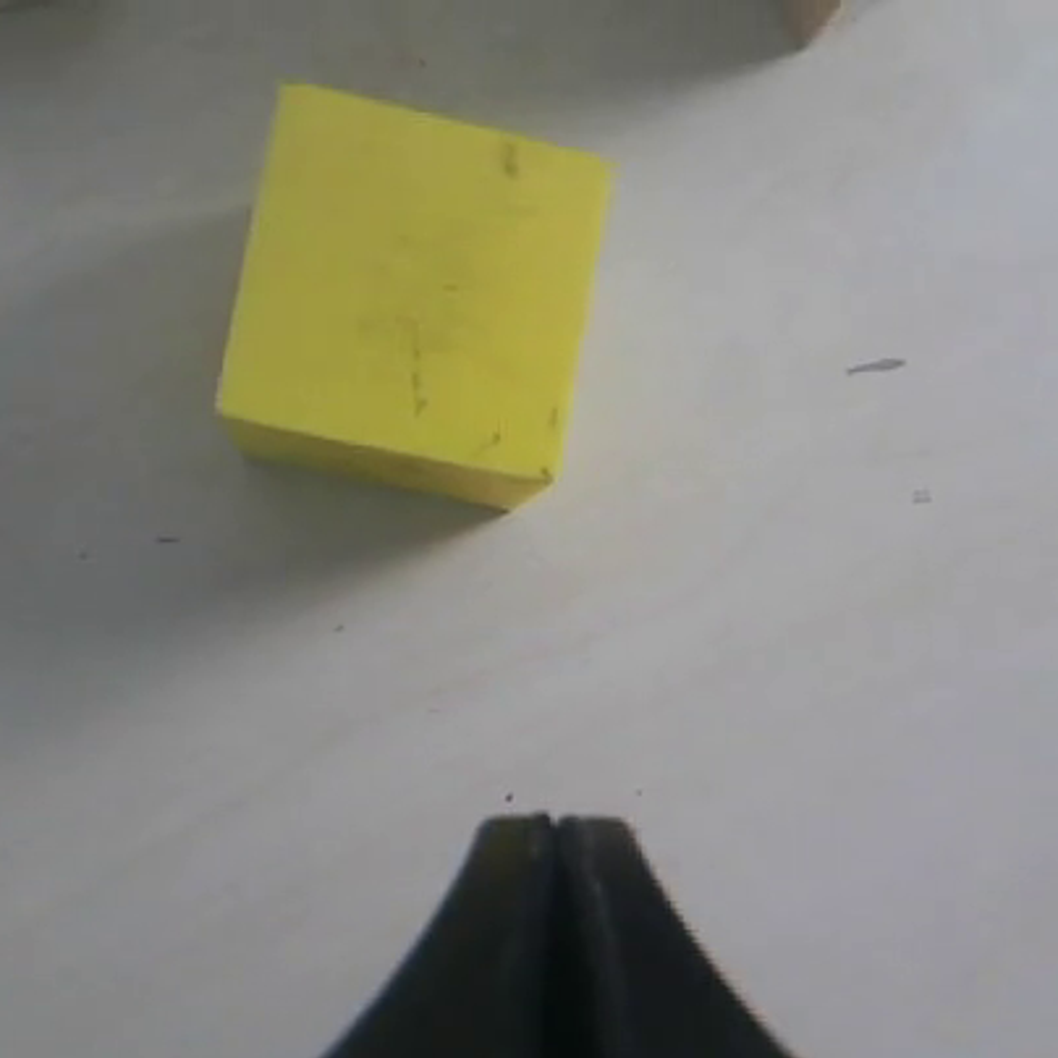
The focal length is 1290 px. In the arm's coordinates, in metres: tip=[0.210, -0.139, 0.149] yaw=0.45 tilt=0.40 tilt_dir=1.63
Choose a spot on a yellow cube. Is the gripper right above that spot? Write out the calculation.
Yellow cube: pixel (420, 255)
Where the gripper would land: (439, 720)
Gap right in the image ≈ -0.007 m
Gap up in the image ≈ 0.088 m
Image right, in the arm's axes = (cos(yaw), sin(yaw)) = (cos(0.45), sin(0.45)) = (0.900, 0.435)
Image up, in the arm's axes = (-sin(yaw), cos(yaw)) = (-0.435, 0.900)
Move = gap right × image right + gap up × image up = -0.007 × (0.900, 0.435) + 0.088 × (-0.435, 0.900) = (-0.045, 0.076) m
Goal = tip + move = (0.210, -0.139) + (-0.045, 0.076) = (0.165, -0.063) m
Distance to move = √((-0.045)² + 0.076²) = 0.088 m
Lined up (within 0.02 m)? 0.088 ≥ 0.02, so no
